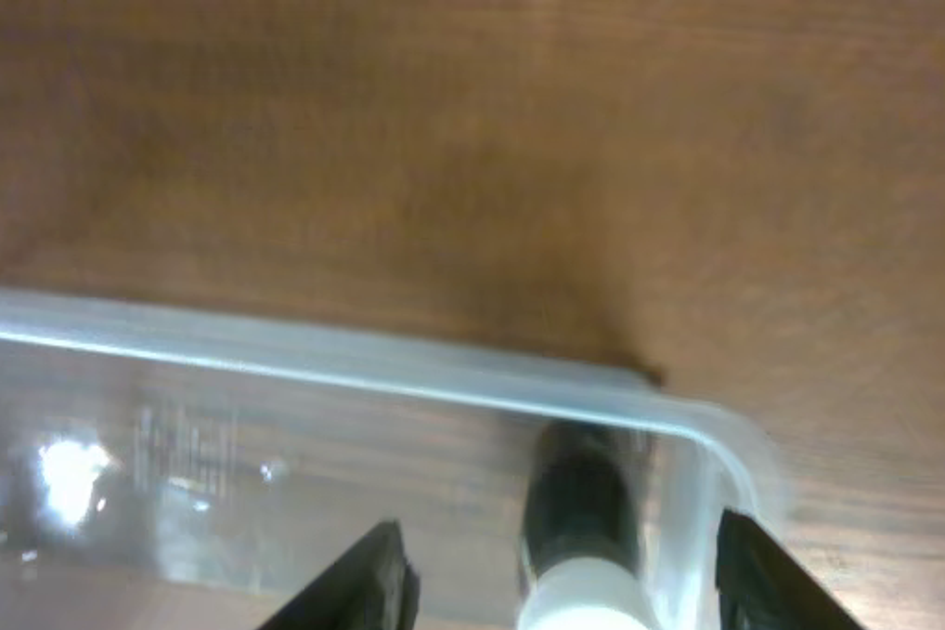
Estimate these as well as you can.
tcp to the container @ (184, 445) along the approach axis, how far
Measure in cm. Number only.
13.1
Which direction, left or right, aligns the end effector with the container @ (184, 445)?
left
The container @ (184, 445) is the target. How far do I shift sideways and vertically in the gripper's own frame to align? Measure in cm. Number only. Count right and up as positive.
[-14.5, -7.3]
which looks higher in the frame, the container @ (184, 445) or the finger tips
the container @ (184, 445)
